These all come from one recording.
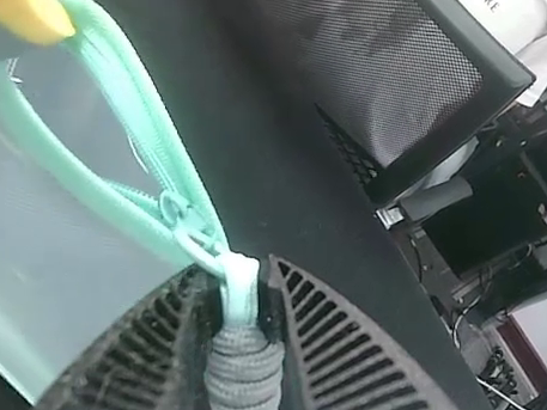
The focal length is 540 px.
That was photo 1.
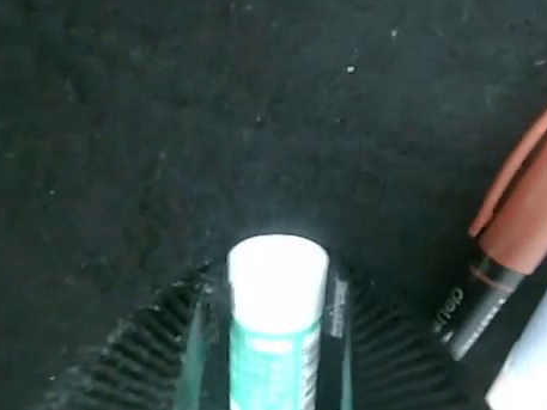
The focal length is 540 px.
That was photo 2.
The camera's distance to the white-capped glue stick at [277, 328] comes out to 4.6 inches.
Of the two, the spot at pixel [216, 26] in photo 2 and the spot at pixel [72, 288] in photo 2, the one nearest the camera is the spot at pixel [216, 26] in photo 2.
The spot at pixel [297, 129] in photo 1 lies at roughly 21.3 inches from the camera.
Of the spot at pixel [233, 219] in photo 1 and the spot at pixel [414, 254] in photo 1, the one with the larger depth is the spot at pixel [414, 254] in photo 1.
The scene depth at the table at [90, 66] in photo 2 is 4.1 inches.
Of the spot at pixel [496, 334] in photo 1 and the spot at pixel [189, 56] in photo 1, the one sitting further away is the spot at pixel [496, 334] in photo 1.
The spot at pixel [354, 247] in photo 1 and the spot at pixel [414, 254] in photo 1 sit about 43.3 inches from each other.
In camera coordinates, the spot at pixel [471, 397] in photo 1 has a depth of 19.0 inches.
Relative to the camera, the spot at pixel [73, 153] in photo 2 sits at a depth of 4.4 inches.
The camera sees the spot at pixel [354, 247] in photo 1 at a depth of 19.6 inches.
